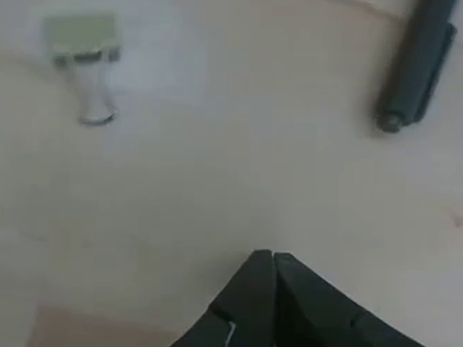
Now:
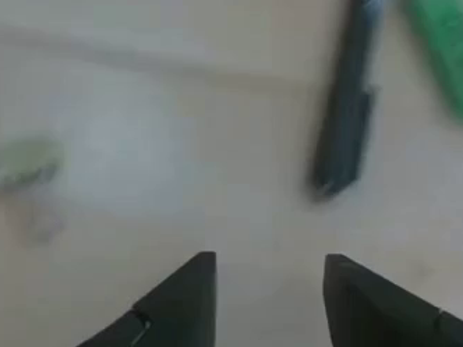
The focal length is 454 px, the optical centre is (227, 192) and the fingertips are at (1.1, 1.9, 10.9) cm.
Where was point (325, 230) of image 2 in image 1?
[377, 165]
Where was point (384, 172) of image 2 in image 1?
[446, 115]
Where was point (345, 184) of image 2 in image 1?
[408, 123]
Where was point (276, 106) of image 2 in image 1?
[350, 28]
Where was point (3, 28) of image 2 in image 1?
out of view
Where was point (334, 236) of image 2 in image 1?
[383, 172]
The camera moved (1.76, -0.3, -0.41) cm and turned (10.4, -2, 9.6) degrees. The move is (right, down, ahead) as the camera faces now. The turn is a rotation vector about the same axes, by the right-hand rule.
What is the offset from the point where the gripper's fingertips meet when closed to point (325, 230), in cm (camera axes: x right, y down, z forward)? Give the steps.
In image 1: (377, 165)
Lens distortion: small
Corrected for the turn = (377, 165) rotated by (-10.4, 2, -9.6) degrees = (395, 221)
Parallax in x = 395 − 325 = 70 px
Pixels from centre = 395 − 227 = 168 px
Depth = (focal length × move right − pixels from centre × move ahead) ÷ parallax = (454 × 1.76 − 168 × (-0.41)) ÷ 70 = (799.04 − (-68.88)) ÷ 70 = 867.92 ÷ 70 = 12.4 cm
Right of the camera = (x − centre x) × depth ÷ focal length = (325 − 227) × 12.4 ÷ 454 = 2.7 cm
Down from the camera = (y − centre y) × depth ÷ focal length = (230 − 192) × 12.4 ÷ 454 = 1.0 cm
Offset = (right, down, depth) − fingertips = (2.7, 1.0, 12.4) − (1.1, 1.9, 10.9) = (1.6, -0.9, 1.5) cm
Between the fingers? no
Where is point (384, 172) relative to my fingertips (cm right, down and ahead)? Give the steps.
In image 1: (446, 115)
Lens distortion: small
Corrected for the turn = (446, 115) rotated by (-10.4, 2, -9.6) degrees = (452, 161)
Parallax in x = 452 − 384 = 68 px
Pixels from centre = 452 − 227 = 225 px
Depth = (focal length × move right − pixels from centre × move ahead) ÷ parallax = (454 × 1.76 − 225 × (-0.41)) ÷ 68 = (799.04 − (-92.25)) ÷ 68 = 891.29 ÷ 68 = 13.1 cm
Right of the camera = (x − centre x) × depth ÷ focal length = (384 − 227) × 13.1 ÷ 454 = 4.5 cm
Down from the camera = (y − centre y) × depth ÷ focal length = (172 − 192) × 13.1 ÷ 454 = -0.6 cm
Offset = (right, down, depth) − fingertips = (4.5, -0.6, 13.1) − (1.1, 1.9, 10.9) = (3.4, -2.5, 2.2) cm
Between the fingers? no
